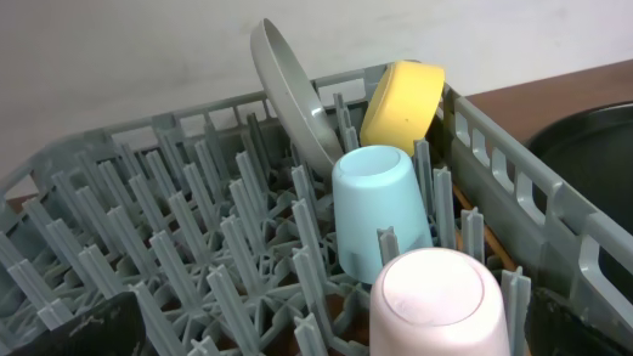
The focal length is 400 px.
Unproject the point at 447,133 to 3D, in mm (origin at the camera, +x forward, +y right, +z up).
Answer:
(398, 135, 46)

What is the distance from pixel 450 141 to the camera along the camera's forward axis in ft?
1.300

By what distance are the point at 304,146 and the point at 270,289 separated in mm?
122

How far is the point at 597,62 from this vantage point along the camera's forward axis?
61.0 cm

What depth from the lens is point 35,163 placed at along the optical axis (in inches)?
19.30

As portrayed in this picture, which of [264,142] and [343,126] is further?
[264,142]

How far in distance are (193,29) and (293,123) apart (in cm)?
31.2

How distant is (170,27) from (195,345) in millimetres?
478

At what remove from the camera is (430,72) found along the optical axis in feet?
1.214

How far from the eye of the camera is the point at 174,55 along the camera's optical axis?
1.868 feet

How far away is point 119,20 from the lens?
1.782ft

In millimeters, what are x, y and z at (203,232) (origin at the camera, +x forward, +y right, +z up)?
(427, -119, -58)

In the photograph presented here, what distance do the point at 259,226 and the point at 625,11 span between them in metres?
0.640

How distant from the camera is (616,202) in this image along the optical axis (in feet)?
1.101

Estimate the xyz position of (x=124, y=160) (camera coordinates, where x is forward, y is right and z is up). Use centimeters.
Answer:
(52.4, -24.9, 2.2)

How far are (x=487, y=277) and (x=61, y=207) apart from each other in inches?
19.05

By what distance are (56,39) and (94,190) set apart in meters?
0.222

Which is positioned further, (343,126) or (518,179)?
(343,126)

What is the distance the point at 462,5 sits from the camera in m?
0.555

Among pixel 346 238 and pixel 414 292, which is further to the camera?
pixel 346 238

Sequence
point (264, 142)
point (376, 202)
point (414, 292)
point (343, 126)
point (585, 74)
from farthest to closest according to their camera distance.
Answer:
point (585, 74), point (264, 142), point (343, 126), point (376, 202), point (414, 292)

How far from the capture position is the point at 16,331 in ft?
1.199

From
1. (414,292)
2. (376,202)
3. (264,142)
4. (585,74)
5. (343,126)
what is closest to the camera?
(414,292)
